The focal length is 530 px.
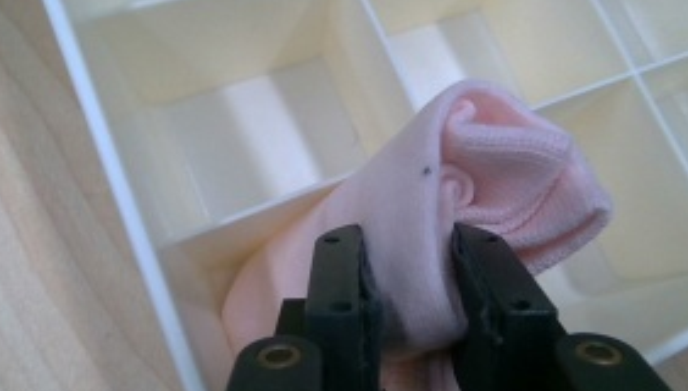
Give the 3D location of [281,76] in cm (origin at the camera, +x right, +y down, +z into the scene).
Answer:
(-2.1, -3.9, 18.1)

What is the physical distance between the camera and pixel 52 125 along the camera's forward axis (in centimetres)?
16.9

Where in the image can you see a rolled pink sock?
[511,177]

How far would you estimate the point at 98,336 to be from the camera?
0.152m

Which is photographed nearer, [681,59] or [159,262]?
[159,262]

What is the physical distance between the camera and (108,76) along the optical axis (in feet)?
0.393

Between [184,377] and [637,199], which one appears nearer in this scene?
[184,377]

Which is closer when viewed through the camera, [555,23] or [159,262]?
[159,262]

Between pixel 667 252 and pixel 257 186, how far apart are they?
0.124m

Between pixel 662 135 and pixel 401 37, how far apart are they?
0.092m

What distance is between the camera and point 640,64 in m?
0.200

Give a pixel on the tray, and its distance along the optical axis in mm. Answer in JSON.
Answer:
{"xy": [120, 194], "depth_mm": 88}

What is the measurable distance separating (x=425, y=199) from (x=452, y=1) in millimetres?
119

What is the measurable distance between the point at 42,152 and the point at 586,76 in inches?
6.55

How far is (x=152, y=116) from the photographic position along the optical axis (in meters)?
0.170

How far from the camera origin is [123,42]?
139 mm

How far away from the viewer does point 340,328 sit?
0.236 feet

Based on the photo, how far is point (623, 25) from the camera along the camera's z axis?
0.204m

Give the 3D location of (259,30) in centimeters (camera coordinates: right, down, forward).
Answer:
(-2.4, -4.7, 15.7)
